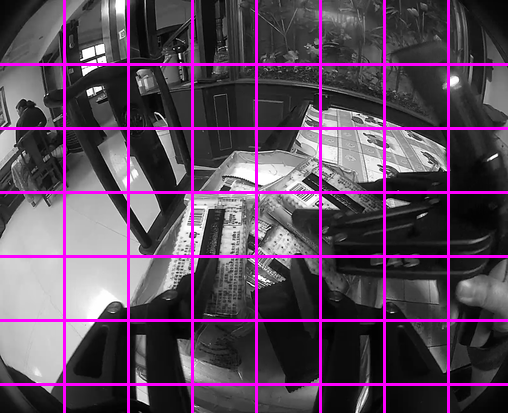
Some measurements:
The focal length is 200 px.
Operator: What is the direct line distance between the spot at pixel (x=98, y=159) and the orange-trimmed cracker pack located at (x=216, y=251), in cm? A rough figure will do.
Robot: 38 cm
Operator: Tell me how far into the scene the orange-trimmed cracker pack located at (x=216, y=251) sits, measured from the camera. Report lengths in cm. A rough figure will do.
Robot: 13 cm
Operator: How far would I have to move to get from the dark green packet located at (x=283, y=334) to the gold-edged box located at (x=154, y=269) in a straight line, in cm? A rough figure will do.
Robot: 12 cm
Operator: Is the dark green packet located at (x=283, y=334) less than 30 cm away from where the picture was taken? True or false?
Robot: true
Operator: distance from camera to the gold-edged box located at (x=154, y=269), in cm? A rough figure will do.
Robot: 15 cm
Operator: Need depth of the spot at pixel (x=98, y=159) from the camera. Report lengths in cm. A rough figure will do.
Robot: 32 cm
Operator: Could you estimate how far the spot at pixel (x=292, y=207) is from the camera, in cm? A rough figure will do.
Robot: 16 cm
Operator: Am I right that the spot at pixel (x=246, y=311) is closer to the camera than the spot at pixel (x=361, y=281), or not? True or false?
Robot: true
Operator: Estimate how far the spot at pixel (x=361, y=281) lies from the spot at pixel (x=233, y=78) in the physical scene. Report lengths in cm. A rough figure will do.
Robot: 146 cm
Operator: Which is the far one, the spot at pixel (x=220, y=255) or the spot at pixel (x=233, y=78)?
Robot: the spot at pixel (x=233, y=78)
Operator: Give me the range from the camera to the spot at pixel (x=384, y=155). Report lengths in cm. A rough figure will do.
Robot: 37 cm
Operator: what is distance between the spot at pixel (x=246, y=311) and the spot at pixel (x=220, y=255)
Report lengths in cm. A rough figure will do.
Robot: 4 cm
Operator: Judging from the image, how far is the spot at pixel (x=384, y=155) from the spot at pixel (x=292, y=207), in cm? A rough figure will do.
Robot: 38 cm
